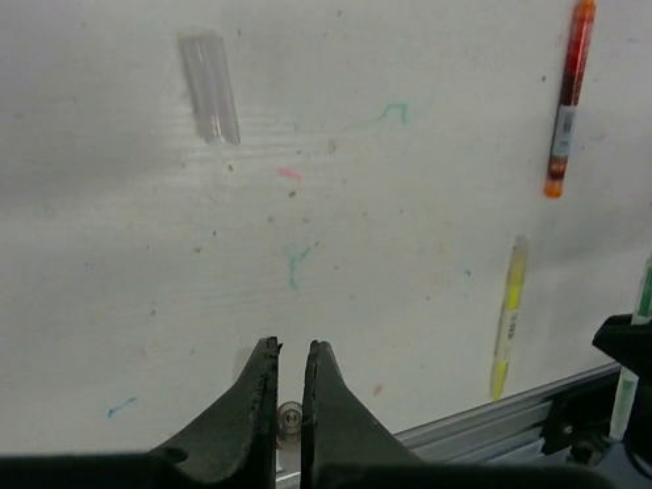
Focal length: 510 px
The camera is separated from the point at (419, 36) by 24.0cm.
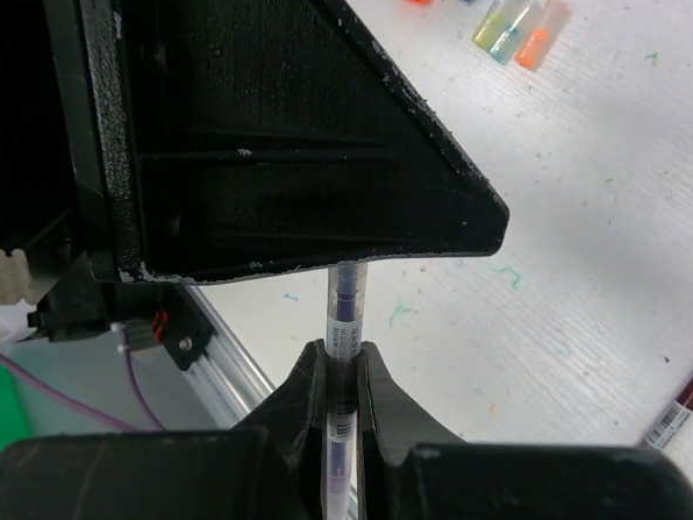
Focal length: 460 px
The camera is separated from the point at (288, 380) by 10.6cm.
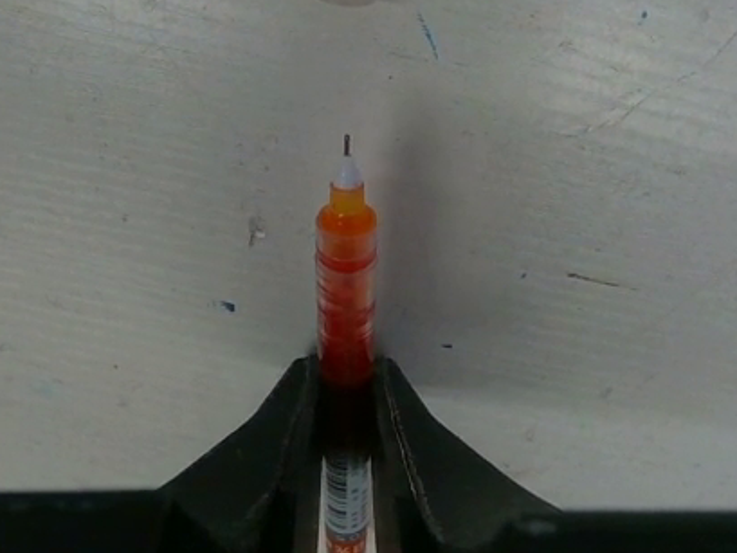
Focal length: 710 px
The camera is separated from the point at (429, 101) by 11.5cm.
